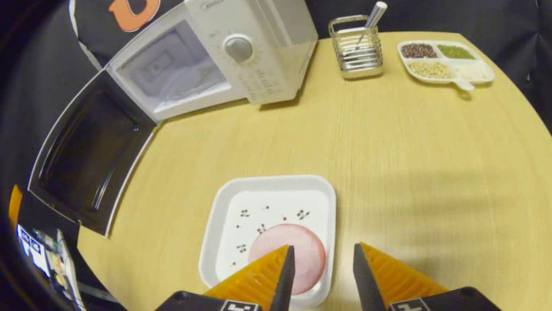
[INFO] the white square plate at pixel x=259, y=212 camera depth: 23.4 centimeters
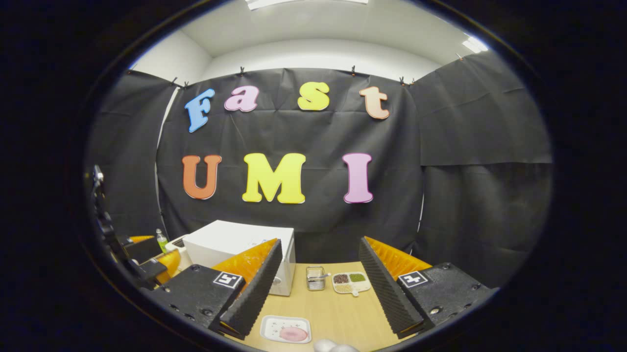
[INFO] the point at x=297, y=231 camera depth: 84.6 centimeters
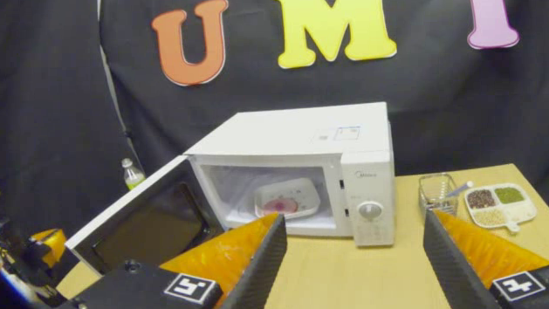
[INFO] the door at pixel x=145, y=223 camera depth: 45.2 centimeters
